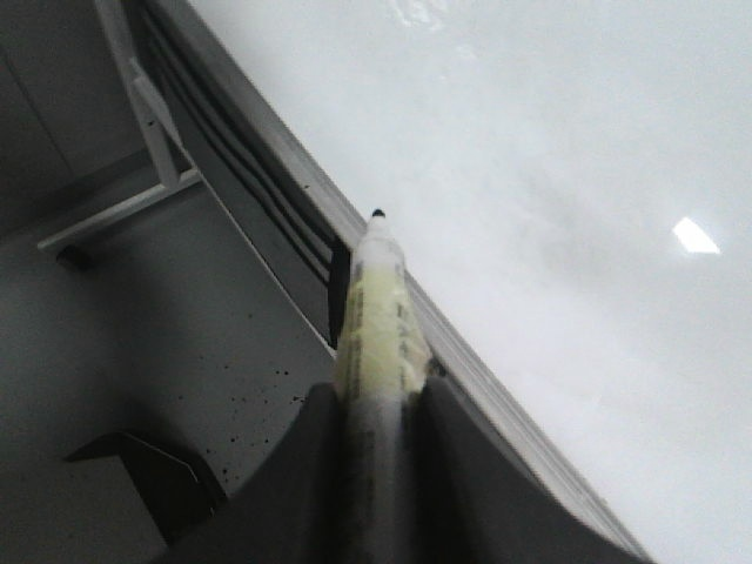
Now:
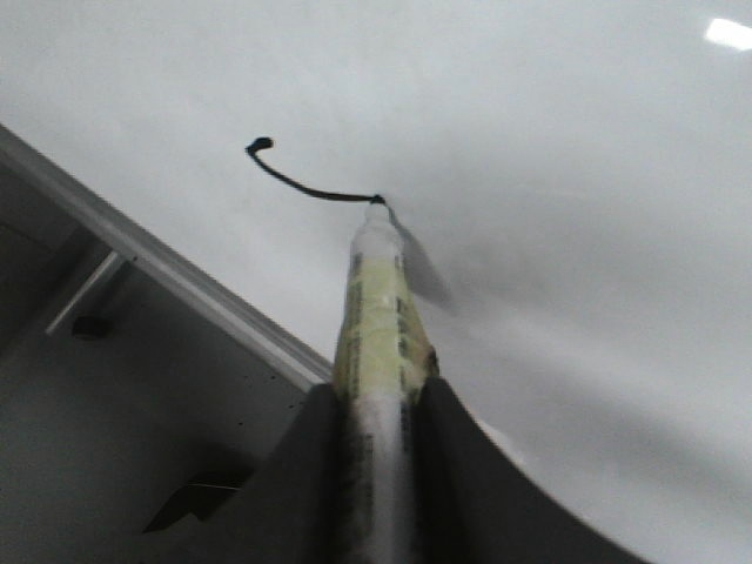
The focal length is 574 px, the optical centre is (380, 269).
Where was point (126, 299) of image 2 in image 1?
[119, 246]
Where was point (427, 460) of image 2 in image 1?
on the gripper
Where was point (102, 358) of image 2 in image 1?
[74, 291]
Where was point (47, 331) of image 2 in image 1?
[39, 245]
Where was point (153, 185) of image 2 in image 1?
[350, 144]
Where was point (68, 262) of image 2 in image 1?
[83, 194]
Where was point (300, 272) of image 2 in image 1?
[437, 230]
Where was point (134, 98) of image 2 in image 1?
[370, 86]
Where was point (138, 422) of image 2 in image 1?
[84, 360]
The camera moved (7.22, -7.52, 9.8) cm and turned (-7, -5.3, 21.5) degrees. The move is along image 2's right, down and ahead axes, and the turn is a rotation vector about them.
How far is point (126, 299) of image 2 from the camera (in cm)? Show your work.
Match in image 1: (119, 246)
Lens distortion: small
With the camera's turn undone = (119, 246) rotated by (7, 5.3, -21.5) degrees = (176, 264)
Parallax in x = 176 - 126 = 50 px
Pixels from centre = 176 - 380 = -204 px
Depth = (focal length · move right - pixels from centre · move ahead) / parallax = (574 · 7.22 - (-204) · 9.8) / 50 = (4144.28 - (-1999.2)) / 50 = 6143.48 / 50 = 122.9 cm
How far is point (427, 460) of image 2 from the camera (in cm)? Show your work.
Match in image 1: it moves with the camera, so can't triangulate
Depth by eye ≈ 9.6 cm
